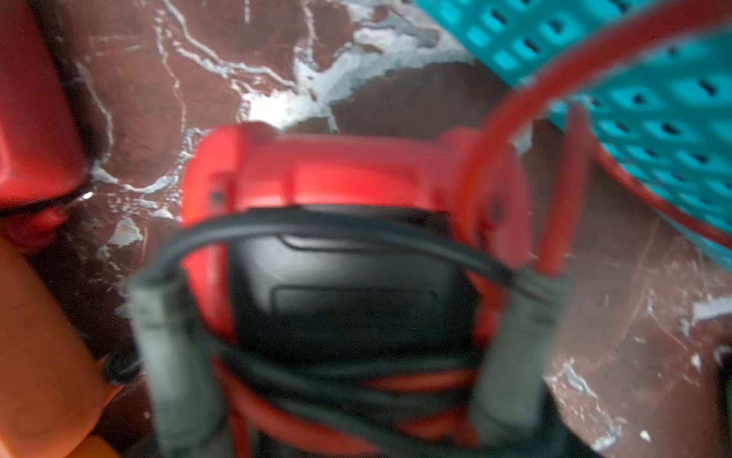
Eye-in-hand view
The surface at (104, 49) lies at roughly 9.5 cm from the camera.
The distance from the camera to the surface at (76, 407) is 8.4 cm.
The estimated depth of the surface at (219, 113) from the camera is 9.9 cm.
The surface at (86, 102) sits 9.8 cm from the camera.
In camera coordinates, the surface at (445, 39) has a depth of 9.5 cm.
